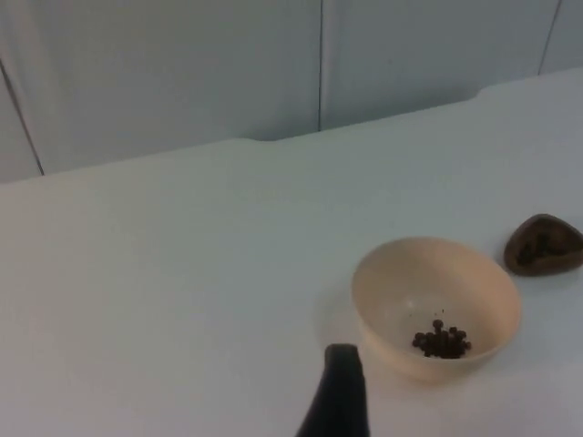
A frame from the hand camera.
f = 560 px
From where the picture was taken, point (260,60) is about 752 mm away.
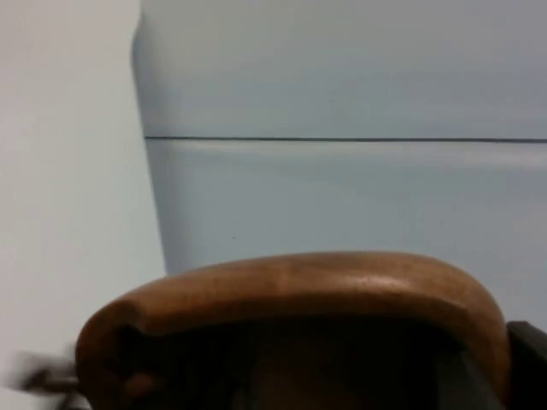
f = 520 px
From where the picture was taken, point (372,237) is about 512 mm away.
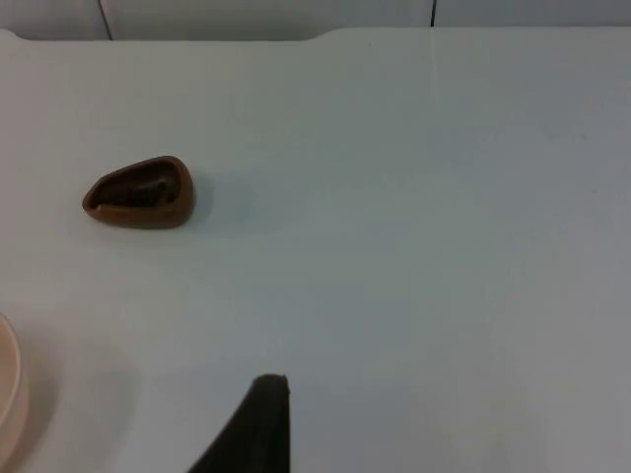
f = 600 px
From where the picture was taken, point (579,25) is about 713 mm away.
